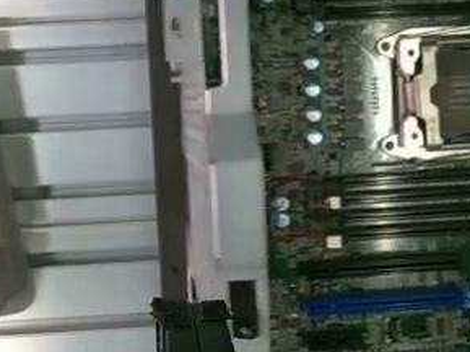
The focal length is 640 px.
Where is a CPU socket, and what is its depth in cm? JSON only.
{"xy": [467, 80], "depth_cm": 36.5}
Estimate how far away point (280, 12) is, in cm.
36.3
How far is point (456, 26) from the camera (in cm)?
36.4
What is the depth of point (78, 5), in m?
0.379
